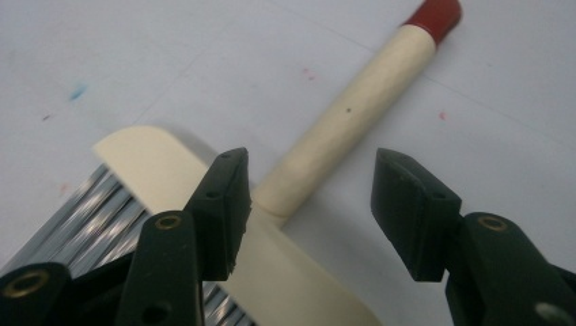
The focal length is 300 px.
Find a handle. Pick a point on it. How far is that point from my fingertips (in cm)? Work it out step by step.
Where the fingertips would meet: at (310, 180), depth ≈ 11.2 cm
Handle: at (401, 60), depth ≈ 15.4 cm
Ahead = object depth - fingertip depth = 15.4 - 11.2 = 4.2 cm
Right of the fingertips ≈ 5.1 cm
Down from the fingertips ≈ -6.0 cm
Distance = sqrt(ahead^2 + right^2 + down^2) = sqrt(4.2^2 + 5.1^2 + (-6.0)^2) = 8.9 cm
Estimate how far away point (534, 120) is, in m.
0.145
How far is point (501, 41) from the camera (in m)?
0.162
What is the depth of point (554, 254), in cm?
12.5
